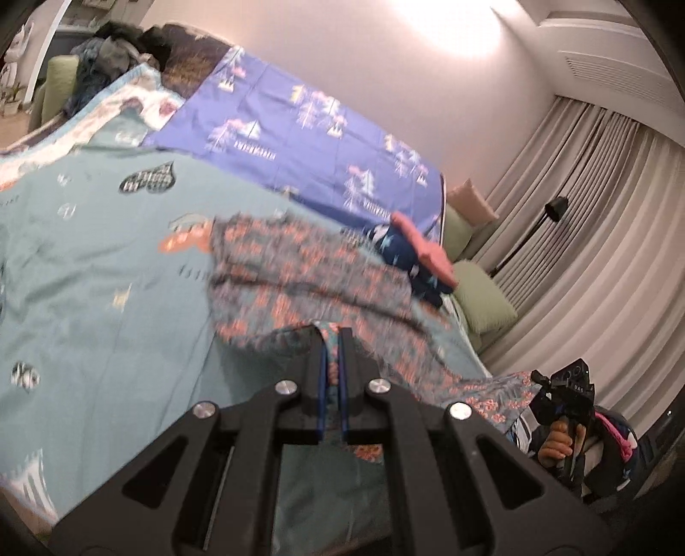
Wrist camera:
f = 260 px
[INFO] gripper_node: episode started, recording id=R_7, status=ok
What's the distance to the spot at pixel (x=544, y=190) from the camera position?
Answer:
roughly 132.9 centimetres
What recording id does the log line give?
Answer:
R_7
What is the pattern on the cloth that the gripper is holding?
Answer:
It has a mottled pattern of orange-red, flower-like patches on a grey background.
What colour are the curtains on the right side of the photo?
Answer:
The curtains are a pale greyish beige.
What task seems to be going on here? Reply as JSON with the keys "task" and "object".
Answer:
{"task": "folding or spreading out cloth on a bed", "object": "grey and orange patterned cloth"}
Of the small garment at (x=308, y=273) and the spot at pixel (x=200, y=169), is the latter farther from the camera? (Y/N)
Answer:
Y
